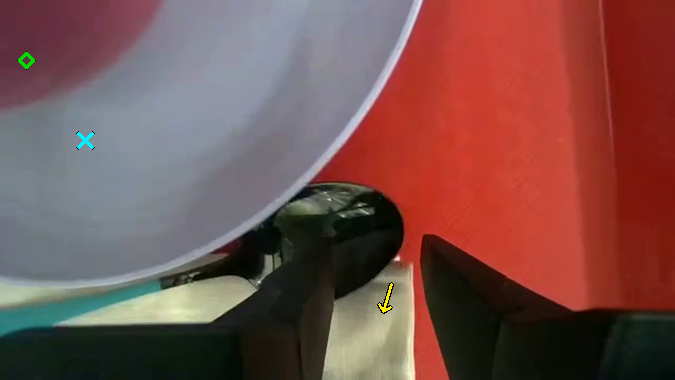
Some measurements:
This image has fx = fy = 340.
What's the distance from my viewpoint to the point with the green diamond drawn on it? Estimated at 14.4 cm.
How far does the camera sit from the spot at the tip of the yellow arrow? It's 12.4 cm away.
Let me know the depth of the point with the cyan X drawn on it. About 14.3 cm from the camera.
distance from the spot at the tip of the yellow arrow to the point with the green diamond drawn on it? roughly 18.0 cm
